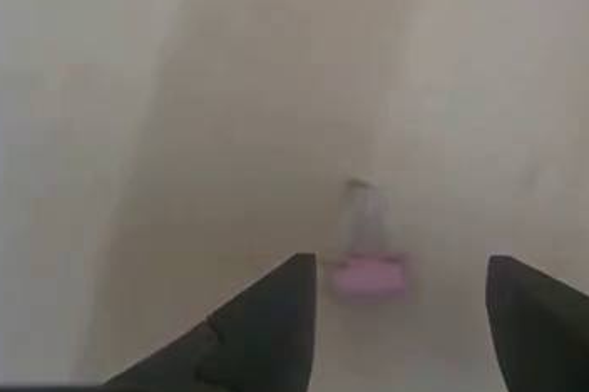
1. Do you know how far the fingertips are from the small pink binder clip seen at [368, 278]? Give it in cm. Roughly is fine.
1 centimeter
